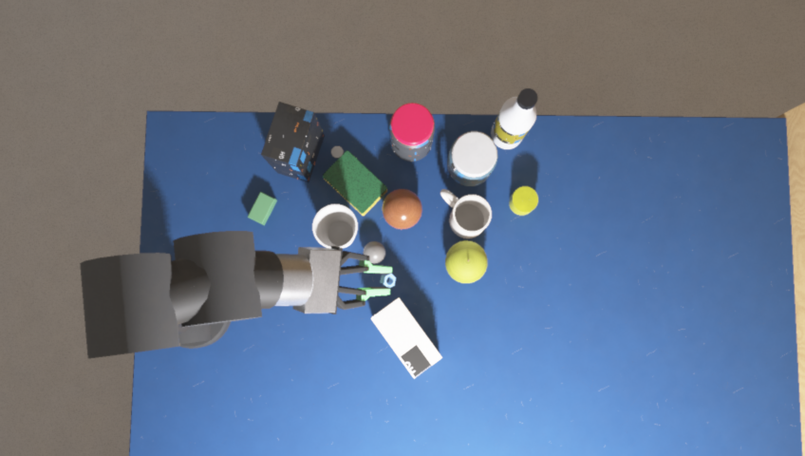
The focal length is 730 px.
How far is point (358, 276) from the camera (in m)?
1.334
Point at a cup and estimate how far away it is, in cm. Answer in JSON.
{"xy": [335, 226], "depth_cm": 134.0}
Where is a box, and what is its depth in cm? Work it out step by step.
Location: (406, 337)
Endpoints: (384, 307), (428, 367)
Size in the image = sqrt((428 - 384)^2 + (367 - 307)^2) = 74 px
Physical size ≈ 12.5 cm
Distance = focal length * physical size / size in the image = 730 * 12.5 / 74 = 123.3 cm
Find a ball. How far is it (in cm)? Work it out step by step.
Location: (402, 209)
Endpoints: (402, 189), (402, 228)
Size in the image = 228 - 189 = 39 px
Physical size ≈ 6.8 cm
Distance = focal length * physical size / size in the image = 730 * 6.8 / 39 = 127.3 cm
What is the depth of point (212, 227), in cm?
134.4
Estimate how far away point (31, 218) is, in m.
2.147
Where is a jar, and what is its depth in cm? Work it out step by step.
Location: (411, 131)
Endpoints: (390, 132), (434, 132)
Size in the image = 434 - 390 = 44 px
Physical size ≈ 7.3 cm
Distance = focal length * physical size / size in the image = 730 * 7.3 / 44 = 121.1 cm
